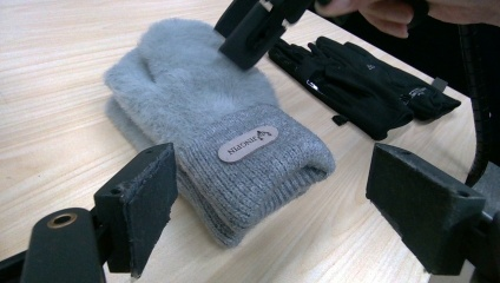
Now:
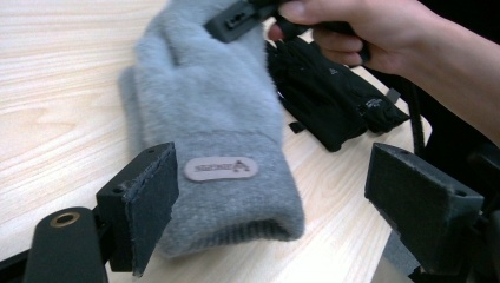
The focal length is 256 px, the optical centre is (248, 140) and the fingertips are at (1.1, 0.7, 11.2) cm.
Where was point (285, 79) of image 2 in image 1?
[324, 78]
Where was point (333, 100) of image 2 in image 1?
[373, 93]
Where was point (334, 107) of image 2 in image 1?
[375, 99]
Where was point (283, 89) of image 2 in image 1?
[322, 87]
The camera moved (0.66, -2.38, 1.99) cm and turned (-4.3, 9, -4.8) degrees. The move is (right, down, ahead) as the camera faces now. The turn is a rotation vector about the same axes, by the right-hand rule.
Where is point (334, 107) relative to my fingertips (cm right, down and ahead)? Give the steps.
In image 1: (375, 99)
Lens distortion: small
With the camera's turn undone = (375, 99) rotated by (4.3, -9, 4.8) degrees = (333, 91)
Shift in y = 91 - 107 = -16 px
Pixels from centre = 91 - 140 = -49 px
Depth = (focal length * move down - pixels from centre * move ahead) / shift = (256 * (-2.38) - (-49) * 1.99) / (-16) = (-609.28 - (-97.51)) / (-16) = -511.77 / (-16) = 32.0 cm
Right of the camera = (x - centre x) * depth / focal length = (334 - 248) * 32.0 / 256 = 10.8 cm
Down from the camera = (y - centre y) * depth / focal length = (107 - 140) * 32.0 / 256 = -4.1 cm
From the fingertips = (right, down, depth) - fingertips = (10.8, -4.1, 32.0) - (1.1, 0.7, 11.2) = (9.7, -4.8, 20.8) cm
Between the fingers? no
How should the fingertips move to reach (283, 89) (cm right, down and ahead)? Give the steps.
In image 1: (322, 87)
Lens distortion: small
With the camera's turn undone = (322, 87) rotated by (4.3, -9, 4.8) degrees = (286, 73)
Shift in y = 73 - 89 = -16 px
Pixels from centre = 73 - 140 = -67 px
Depth = (focal length * move down - pixels from centre * move ahead) / shift = (256 * (-2.38) - (-67) * 1.99) / (-16) = (-609.28 - (-133.33)) / (-16) = -475.95 / (-16) = 29.7 cm
Right of the camera = (x - centre x) * depth / focal length = (283 - 248) * 29.7 / 256 = 4.1 cm
Down from the camera = (y - centre y) * depth / focal length = (89 - 140) * 29.7 / 256 = -5.9 cm
From the fingertips = (right, down, depth) - fingertips = (4.1, -5.9, 29.7) - (1.1, 0.7, 11.2) = (3.0, -6.6, 18.5) cm
Between the fingers? no
